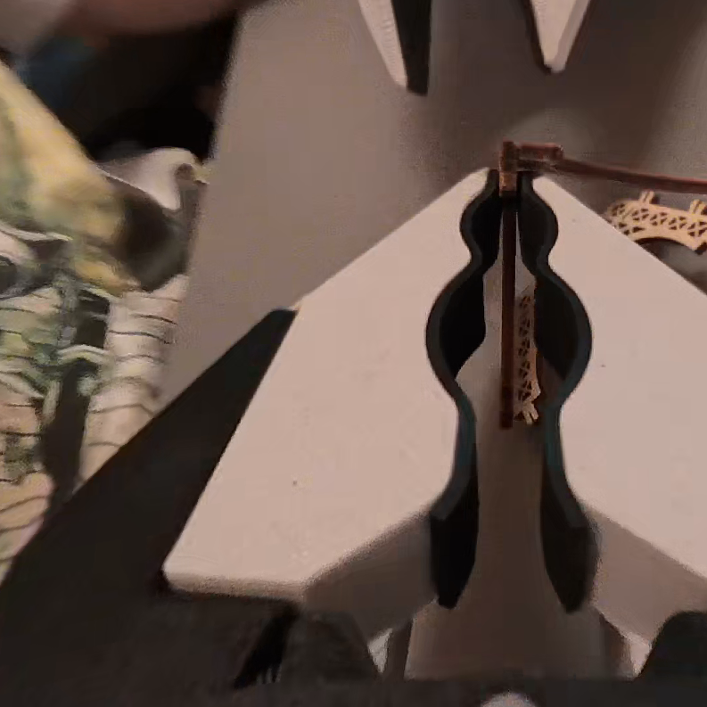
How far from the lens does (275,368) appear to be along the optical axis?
91 mm

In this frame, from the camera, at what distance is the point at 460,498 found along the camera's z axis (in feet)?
0.244

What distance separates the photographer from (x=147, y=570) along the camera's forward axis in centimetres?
7.4

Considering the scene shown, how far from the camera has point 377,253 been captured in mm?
106

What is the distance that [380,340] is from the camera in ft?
0.302

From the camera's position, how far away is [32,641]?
0.071m

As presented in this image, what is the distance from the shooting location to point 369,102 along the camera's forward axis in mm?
260

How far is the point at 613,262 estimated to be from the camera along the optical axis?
3.83 inches

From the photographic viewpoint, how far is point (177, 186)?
391mm
